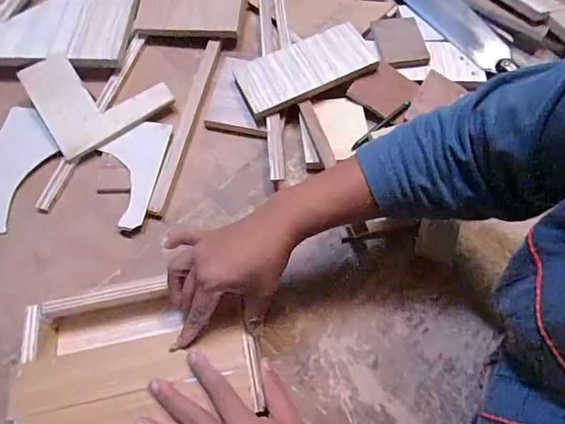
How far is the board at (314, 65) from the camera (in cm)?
59.6
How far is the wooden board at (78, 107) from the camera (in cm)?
58.4
